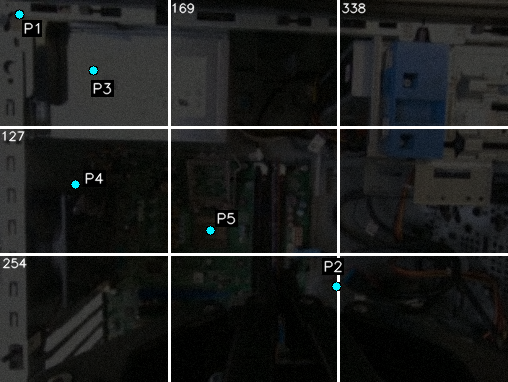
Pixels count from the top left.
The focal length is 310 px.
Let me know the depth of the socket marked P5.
37.9 cm.
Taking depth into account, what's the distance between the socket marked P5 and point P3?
21.2 cm.
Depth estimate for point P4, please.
29.0 cm.
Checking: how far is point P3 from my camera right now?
22.5 cm.
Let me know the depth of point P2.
38.5 cm.
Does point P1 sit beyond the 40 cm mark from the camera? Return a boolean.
False
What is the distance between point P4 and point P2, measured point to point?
30.8 cm.
